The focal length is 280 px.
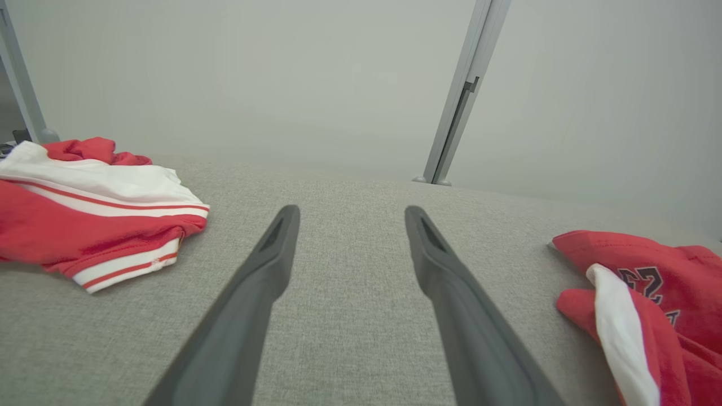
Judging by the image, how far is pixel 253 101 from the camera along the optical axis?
62.8 centimetres

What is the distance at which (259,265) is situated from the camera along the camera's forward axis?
75 mm

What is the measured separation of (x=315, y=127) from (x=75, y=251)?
52.4 centimetres

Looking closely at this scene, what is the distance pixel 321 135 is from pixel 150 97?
0.398 metres

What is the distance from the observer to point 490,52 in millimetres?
582

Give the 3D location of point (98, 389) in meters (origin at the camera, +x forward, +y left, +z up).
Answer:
(0.141, 0.142, -0.107)

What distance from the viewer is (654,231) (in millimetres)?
383

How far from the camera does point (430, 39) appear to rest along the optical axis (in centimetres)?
56.6

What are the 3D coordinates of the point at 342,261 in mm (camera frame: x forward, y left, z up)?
(242, 15, -59)

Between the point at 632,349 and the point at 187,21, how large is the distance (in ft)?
2.558

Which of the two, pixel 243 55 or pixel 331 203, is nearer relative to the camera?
pixel 331 203

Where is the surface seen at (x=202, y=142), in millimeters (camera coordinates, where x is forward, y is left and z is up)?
(677, 386, 128)

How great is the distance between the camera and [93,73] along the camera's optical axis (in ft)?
1.937

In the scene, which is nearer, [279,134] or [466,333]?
[466,333]

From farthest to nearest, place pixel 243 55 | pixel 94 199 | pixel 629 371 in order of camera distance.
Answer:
pixel 243 55, pixel 94 199, pixel 629 371

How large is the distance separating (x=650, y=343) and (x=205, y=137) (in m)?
0.787

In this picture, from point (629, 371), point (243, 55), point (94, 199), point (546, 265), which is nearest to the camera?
point (629, 371)

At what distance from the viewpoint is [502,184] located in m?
0.746

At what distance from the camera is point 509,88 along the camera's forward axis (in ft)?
2.034

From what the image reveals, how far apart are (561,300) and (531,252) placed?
0.244ft

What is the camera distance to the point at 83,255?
0.185 metres

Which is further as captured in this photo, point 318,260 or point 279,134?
point 279,134

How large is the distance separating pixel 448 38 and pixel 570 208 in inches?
15.82
